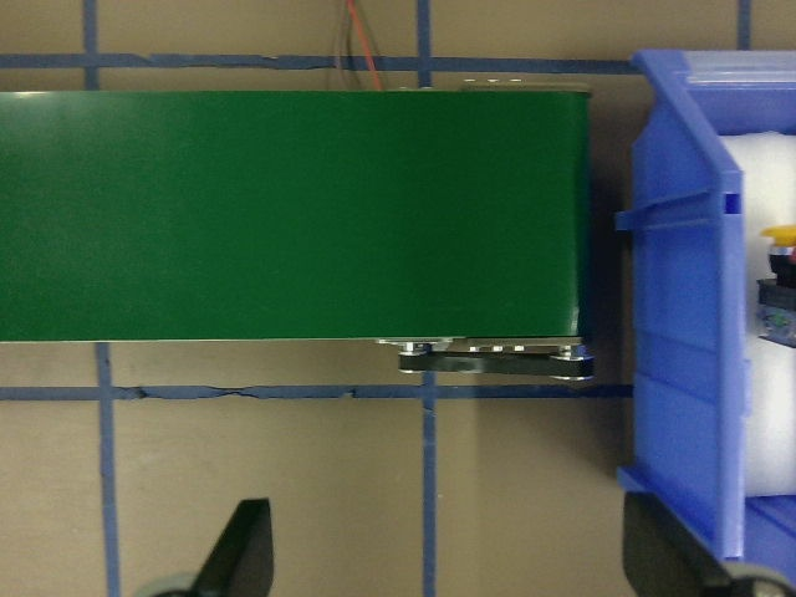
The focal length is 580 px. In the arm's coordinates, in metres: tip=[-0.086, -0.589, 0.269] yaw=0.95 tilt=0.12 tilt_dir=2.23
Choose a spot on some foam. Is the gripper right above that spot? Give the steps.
Foam: pixel (764, 156)
Where the gripper would land: (406, 377)
Offset right in the picture ≈ 0.248 m
Offset up in the picture ≈ 0.153 m
Picture right, in the arm's axes = (cos(yaw), sin(yaw)) = (cos(0.95), sin(0.95)) = (0.582, 0.813)
Picture up, in the arm's axes = (-sin(yaw), cos(yaw)) = (-0.813, 0.582)
Move = offset right * picture right + offset up * picture up = 0.248 * (0.582, 0.813) + 0.153 * (-0.813, 0.582) = (0.020, 0.291) m
Goal = tip + move = (-0.086, -0.589) + (0.020, 0.291) = (-0.066, -0.298) m
Length of the move = sqrt(0.020^2 + 0.291^2) = 0.292 m
Lined up (within 0.02 m)? 0.292 >= 0.02, so no
